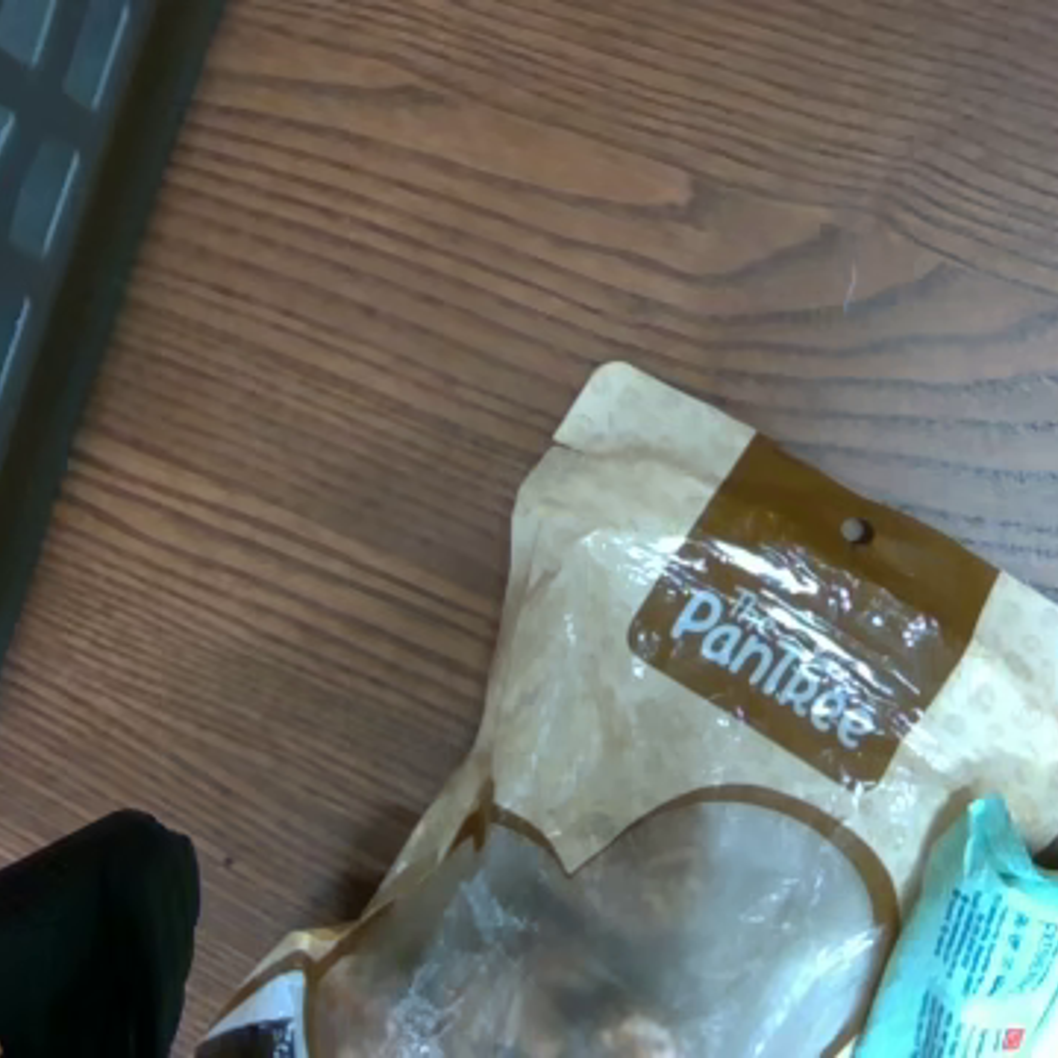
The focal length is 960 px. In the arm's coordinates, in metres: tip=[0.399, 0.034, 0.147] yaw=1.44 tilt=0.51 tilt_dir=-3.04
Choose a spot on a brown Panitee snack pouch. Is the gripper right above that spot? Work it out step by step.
Brown Panitee snack pouch: pixel (780, 680)
Going straight down, the gripper lands at: (701, 699)
Error right in the image ≈ 0.019 m
Error up in the image ≈ 0.004 m
Image right, in the arm's axes = (cos(yaw), sin(yaw)) = (cos(1.44), sin(1.44)) = (0.130, 0.991)
Image up, in the arm's axes = (-sin(yaw), cos(yaw)) = (-0.991, 0.130)
Move = error right * image right + error up * image up = 0.019 * (0.130, 0.991) + 0.004 * (-0.991, 0.130) = (-0.001, 0.019) m
New position = tip + move = (0.399, 0.034) + (-0.001, 0.019) = (0.398, 0.053) m
Length of the move = sqrt((-0.001)^2 + 0.019^2) = 0.019 m
Lined up (within 0.02 m)? 0.019 < 0.02, so yes
